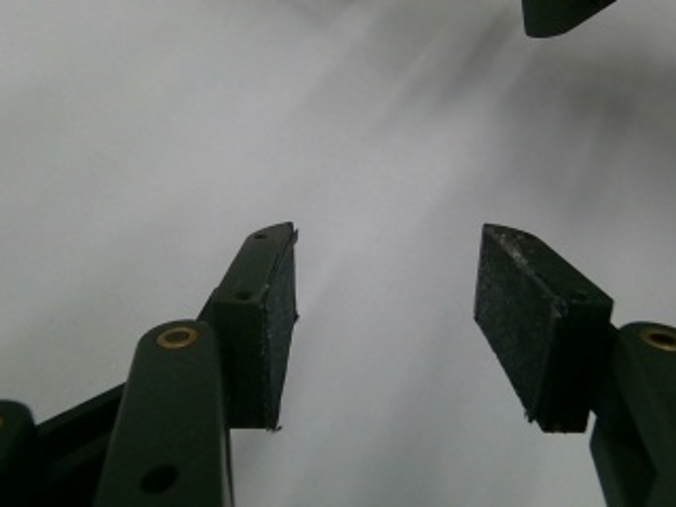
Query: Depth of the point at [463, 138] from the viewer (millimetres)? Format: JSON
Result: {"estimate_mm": 221}
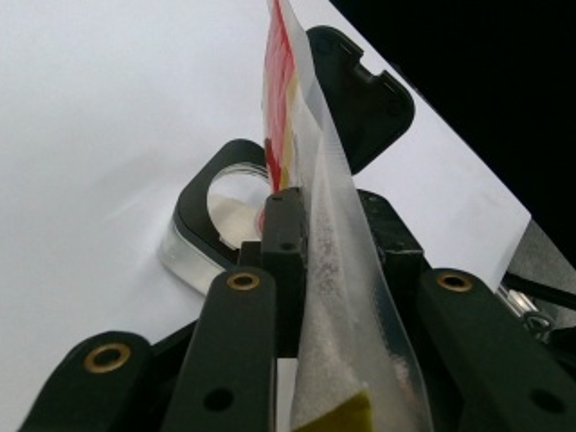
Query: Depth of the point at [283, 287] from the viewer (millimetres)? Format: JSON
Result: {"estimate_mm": 84}
